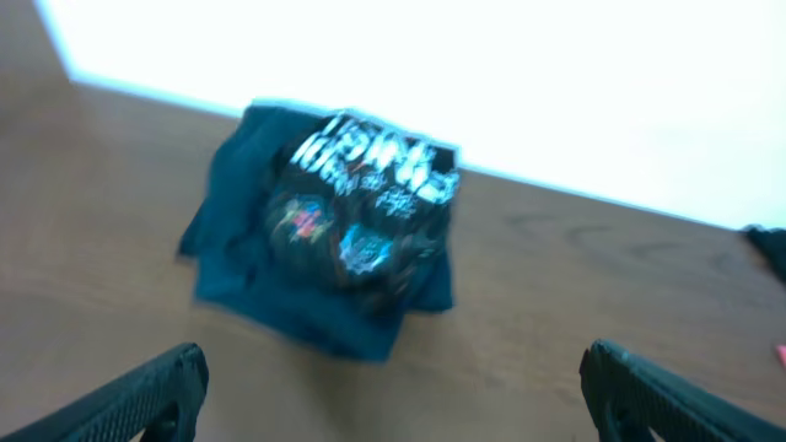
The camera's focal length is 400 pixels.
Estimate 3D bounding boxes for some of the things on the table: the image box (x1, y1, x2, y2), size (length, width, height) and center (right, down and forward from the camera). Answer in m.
black cloth: [179, 106, 458, 361]; [0.320, 0.248, 0.134]; [-0.077, -0.008, 0.452] m

